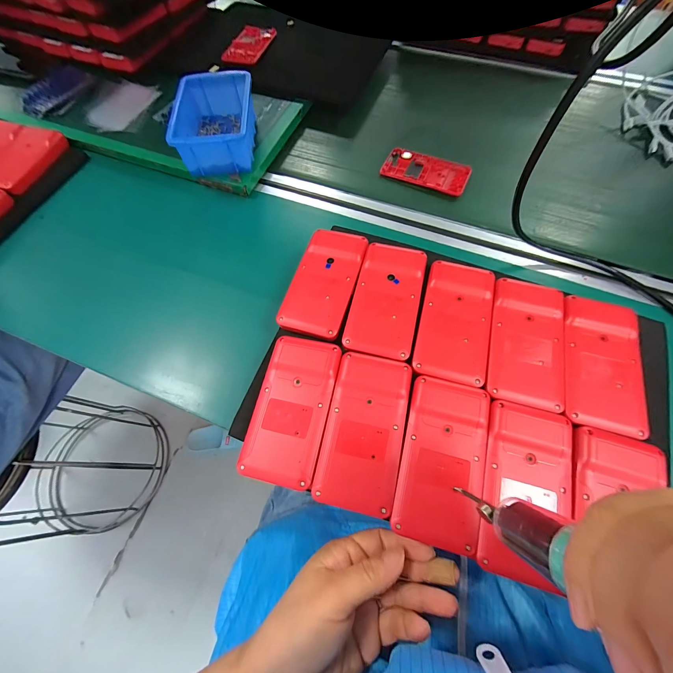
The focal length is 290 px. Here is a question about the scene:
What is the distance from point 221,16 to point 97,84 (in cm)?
30.6

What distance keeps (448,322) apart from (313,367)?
13.0 cm

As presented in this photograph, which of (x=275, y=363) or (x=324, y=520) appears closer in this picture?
(x=275, y=363)

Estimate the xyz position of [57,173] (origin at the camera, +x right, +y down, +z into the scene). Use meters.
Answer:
(-0.410, -0.239, 0.433)

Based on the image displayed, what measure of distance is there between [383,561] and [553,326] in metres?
0.241

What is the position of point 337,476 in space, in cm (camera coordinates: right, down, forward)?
(0.0, 10.7, 22.4)

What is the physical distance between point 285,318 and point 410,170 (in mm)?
309

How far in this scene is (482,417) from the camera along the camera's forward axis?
23.6 cm

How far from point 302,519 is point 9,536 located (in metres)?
0.925

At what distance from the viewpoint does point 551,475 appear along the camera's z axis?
0.221 meters

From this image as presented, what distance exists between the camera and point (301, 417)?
0.801 feet

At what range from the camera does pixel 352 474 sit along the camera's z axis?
0.224 metres

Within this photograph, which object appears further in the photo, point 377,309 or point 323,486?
point 377,309

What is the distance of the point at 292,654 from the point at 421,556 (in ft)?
0.330

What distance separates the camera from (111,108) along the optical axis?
46.7 cm

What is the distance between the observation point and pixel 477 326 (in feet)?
0.877

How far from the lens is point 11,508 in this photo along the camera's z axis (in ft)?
2.715

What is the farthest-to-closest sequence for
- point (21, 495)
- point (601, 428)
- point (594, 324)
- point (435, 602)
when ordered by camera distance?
point (21, 495) > point (594, 324) > point (601, 428) > point (435, 602)

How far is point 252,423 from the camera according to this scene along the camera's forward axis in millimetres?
247

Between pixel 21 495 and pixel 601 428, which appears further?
pixel 21 495

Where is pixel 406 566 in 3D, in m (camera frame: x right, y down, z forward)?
(0.052, 0.171, 0.220)

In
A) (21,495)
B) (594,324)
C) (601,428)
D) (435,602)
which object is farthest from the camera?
(21,495)

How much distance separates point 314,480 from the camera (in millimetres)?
227
